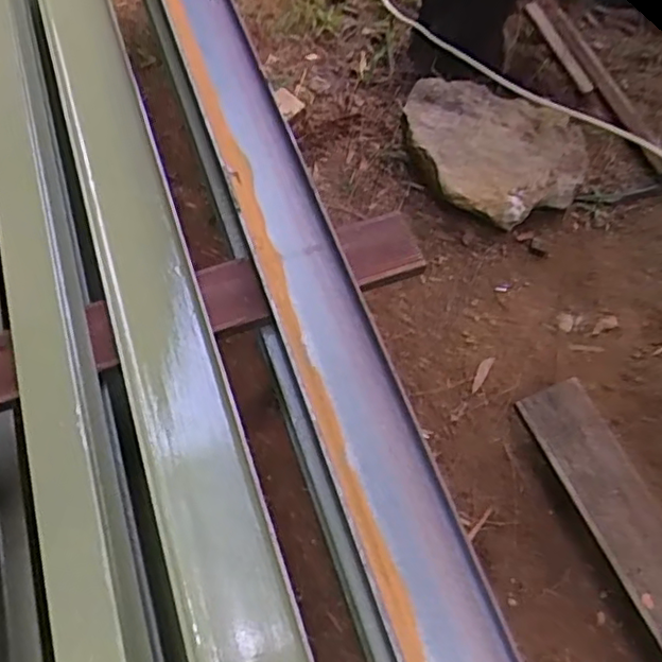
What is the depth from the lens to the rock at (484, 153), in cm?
119.5
